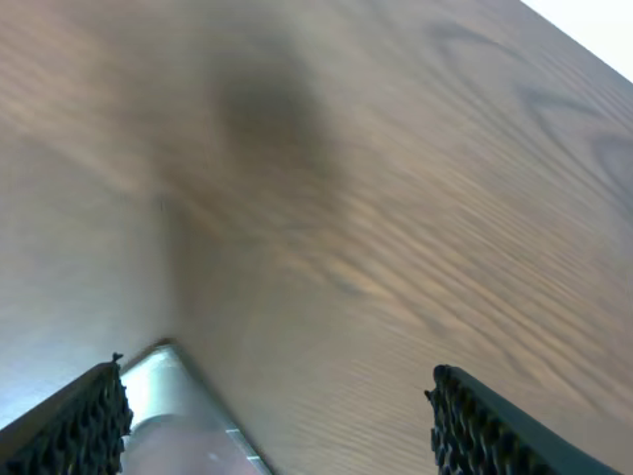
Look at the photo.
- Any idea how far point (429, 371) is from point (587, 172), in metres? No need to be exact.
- Roughly 0.27 m.
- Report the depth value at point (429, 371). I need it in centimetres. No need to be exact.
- Roughly 32 cm.
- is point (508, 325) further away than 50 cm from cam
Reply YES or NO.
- NO.
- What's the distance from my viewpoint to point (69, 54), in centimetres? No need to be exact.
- Roughly 26 cm.
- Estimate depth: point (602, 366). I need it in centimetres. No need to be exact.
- Roughly 40 cm.
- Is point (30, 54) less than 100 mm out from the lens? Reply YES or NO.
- NO.
